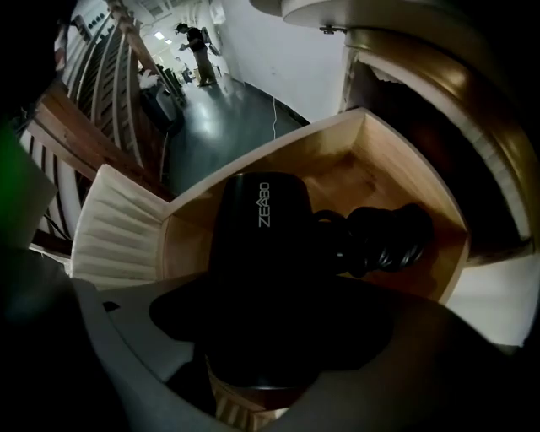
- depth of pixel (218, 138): 1.201 m.
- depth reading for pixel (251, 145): 1.085 m.
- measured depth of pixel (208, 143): 1.202 m.
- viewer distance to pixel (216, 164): 1.058 m.
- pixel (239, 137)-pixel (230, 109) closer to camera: Pixel (239, 137).
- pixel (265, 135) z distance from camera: 1.109 m.
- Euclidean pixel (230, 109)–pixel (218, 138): 0.683 m.
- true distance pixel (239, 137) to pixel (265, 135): 0.270 m.
